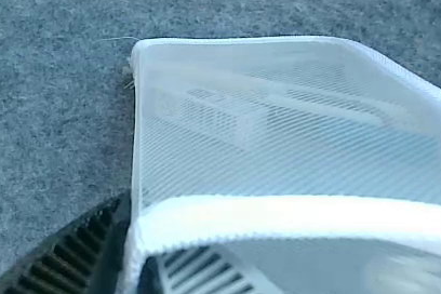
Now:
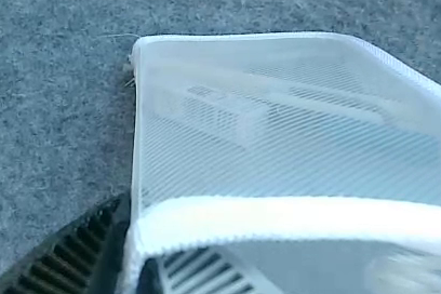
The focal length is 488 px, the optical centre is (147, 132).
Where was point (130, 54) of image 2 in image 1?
[129, 57]
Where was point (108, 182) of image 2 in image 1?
[108, 184]
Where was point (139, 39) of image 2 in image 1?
[139, 42]
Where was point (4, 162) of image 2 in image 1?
[5, 165]
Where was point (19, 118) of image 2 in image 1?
[20, 120]
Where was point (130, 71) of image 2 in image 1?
[129, 74]
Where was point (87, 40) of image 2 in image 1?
[87, 43]
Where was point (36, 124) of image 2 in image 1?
[36, 127]
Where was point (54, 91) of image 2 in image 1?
[55, 93]
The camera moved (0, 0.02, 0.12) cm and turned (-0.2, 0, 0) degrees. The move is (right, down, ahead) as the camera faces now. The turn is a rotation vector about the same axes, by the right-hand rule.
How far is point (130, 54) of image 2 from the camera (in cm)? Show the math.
Match in image 1: (129, 57)
Lens distortion: small
Without the rotation = (129, 57) rotated by (0.2, 0, 0) degrees = (129, 55)
Shift in x = 129 − 130 = -1 px, too small to triangulate
Depth by eye ≈ 29.4 cm
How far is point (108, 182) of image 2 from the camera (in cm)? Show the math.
Match in image 1: (108, 184)
Lens distortion: small
Without the rotation = (108, 184) rotated by (0.2, 0, 0) degrees = (108, 182)
Shift in x = 108 − 108 = 0 px, too small to triangulate
Depth by eye ≈ 28.1 cm
